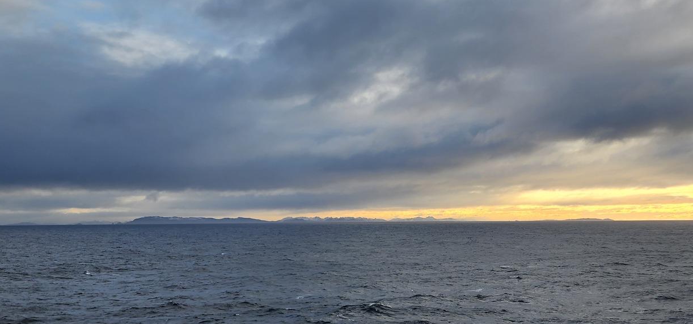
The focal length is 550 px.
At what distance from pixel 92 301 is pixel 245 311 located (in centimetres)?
1876

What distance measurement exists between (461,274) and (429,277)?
6.45 m

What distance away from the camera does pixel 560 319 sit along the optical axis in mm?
40368

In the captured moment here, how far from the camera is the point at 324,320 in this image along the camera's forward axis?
138ft

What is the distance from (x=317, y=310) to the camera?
46926 millimetres

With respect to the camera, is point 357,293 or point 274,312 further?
point 357,293

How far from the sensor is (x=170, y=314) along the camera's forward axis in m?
46.8

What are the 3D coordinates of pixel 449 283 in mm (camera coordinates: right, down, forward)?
(12374, 14686, 64957)

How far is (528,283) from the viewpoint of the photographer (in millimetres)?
63213

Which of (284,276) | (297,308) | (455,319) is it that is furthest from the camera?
(284,276)

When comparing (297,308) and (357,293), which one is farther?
(357,293)

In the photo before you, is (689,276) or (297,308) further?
(689,276)

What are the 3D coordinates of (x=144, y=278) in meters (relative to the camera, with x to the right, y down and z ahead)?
(-28.01, 16.47, 77.68)

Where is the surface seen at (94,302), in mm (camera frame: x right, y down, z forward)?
(-24736, 13986, 55236)

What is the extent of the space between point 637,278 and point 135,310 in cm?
5695

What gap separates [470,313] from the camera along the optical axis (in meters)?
43.3

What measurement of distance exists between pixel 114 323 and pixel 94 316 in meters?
4.82

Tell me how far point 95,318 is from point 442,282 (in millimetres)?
37850

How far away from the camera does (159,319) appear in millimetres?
44237

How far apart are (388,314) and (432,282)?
24.1 meters

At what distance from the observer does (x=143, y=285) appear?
69.4 metres

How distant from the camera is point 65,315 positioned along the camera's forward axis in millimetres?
47427

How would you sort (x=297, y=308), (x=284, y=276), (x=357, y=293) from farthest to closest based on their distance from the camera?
1. (x=284, y=276)
2. (x=357, y=293)
3. (x=297, y=308)
